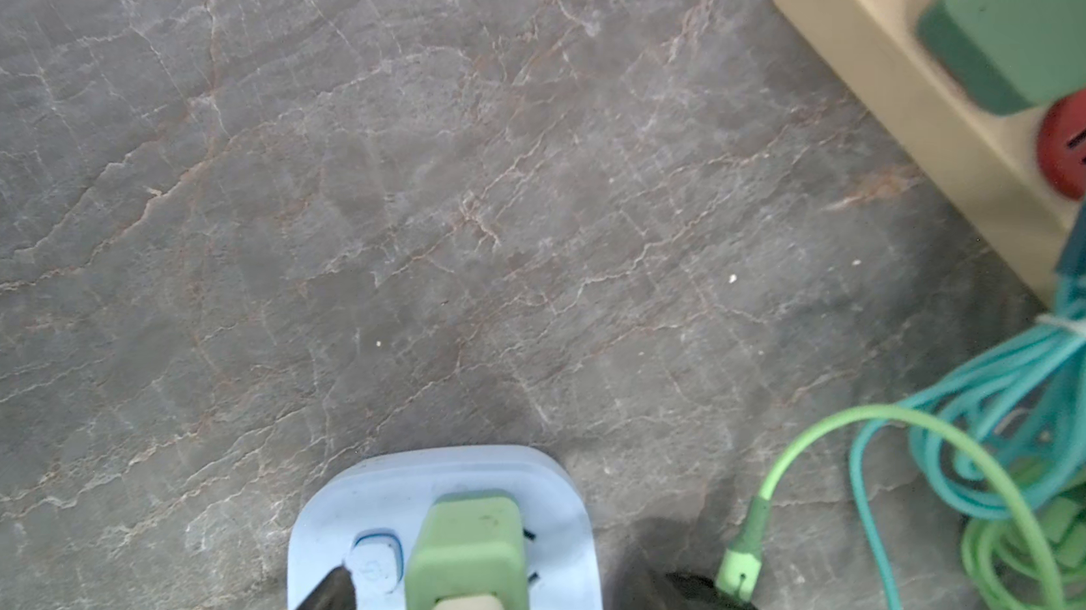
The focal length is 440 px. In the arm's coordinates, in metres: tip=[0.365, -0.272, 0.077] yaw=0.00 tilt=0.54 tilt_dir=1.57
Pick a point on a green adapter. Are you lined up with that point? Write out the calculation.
Green adapter: pixel (469, 569)
Going straight down, the gripper lands at: (495, 581)
Error right in the image ≈ -0.005 m
Error up in the image ≈ 0.003 m
Image right, in the arm's axes = (cos(yaw), sin(yaw)) = (cos(0.00), sin(0.00)) = (1.000, 0.000)
Image up, in the arm's axes = (-sin(yaw), cos(yaw)) = (0.000, 1.000)
Move = error right × image right + error up × image up = -0.005 × (1.000, 0.000) + 0.003 × (0.000, 1.000) = (-0.005, 0.003) m
Goal = tip + move = (0.365, -0.272) + (-0.005, 0.003) = (0.360, -0.269) m
Length of the move = √((-0.005)² + 0.003²) = 0.006 m
Lined up (within 0.02 m)? 0.006 < 0.02, so yes
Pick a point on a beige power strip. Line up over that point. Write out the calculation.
Beige power strip: pixel (931, 108)
Going straight down, the gripper lands at: (495, 581)
Error right in the image ≈ 0.148 m
Error up in the image ≈ 0.125 m
Image right, in the arm's axes = (cos(yaw), sin(yaw)) = (cos(0.00), sin(0.00)) = (1.000, 0.000)
Image up, in the arm's axes = (-sin(yaw), cos(yaw)) = (0.000, 1.000)
Move = error right × image right + error up × image up = 0.148 × (1.000, 0.000) + 0.125 × (0.000, 1.000) = (0.148, 0.125) m
Goal = tip + move = (0.365, -0.272) + (0.148, 0.125) = (0.513, -0.147) m
Length of the move = √(0.148² + 0.125²) = 0.194 m
Lined up to begin with (within 0.02 m)? 0.194 ≥ 0.02, so no
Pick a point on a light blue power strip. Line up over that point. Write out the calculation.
Light blue power strip: pixel (578, 549)
Going straight down, the gripper lands at: (495, 581)
Error right in the image ≈ 0.026 m
Error up in the image ≈ -0.009 m, ignoring height (the point only appears above the landing spot because of the viewpoint)
Image right, in the arm's axes = (cos(yaw), sin(yaw)) = (cos(0.00), sin(0.00)) = (1.000, 0.000)
Image up, in the arm's axes = (-sin(yaw), cos(yaw)) = (0.000, 1.000)
Move = error right × image right + error up × image up = 0.026 × (1.000, 0.000) + (-0.009) × (0.000, 1.000) = (0.026, -0.009) m
Goal = tip + move = (0.365, -0.272) + (0.026, -0.009) = (0.391, -0.281) m
Length of the move = √(0.026² + (-0.009)²) = 0.028 m
Lined up to begin with (within 0.02 m)? 0.028 ≥ 0.02, so no
